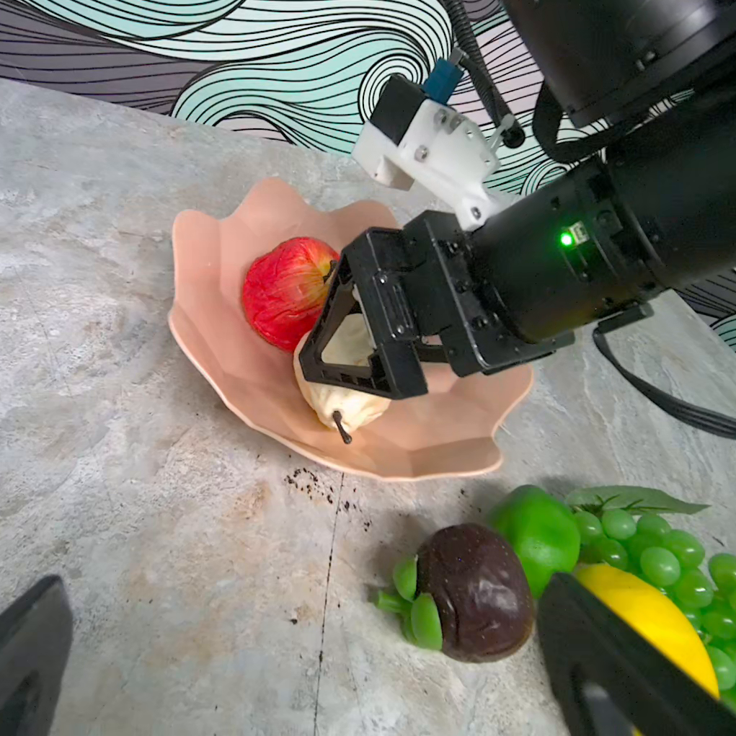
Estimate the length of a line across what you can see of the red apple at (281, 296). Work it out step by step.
True size ~ 6.8 cm
Edges: (264, 338), (307, 237)
Size in the image = sqrt((307 - 264)**2 + (338 - 237)**2) = 110 px
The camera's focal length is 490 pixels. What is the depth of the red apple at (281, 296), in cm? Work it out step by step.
Depth = focal length * true size / size in the image = 490 * 6.8 / 110 = 30.3 cm
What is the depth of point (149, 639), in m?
0.217
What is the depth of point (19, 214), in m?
0.367
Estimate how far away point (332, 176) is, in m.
0.585
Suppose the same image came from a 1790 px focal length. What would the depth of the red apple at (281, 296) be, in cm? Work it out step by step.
Depth = focal length * true size / size in the image = 1790 * 6.8 / 110 = 110.7 cm
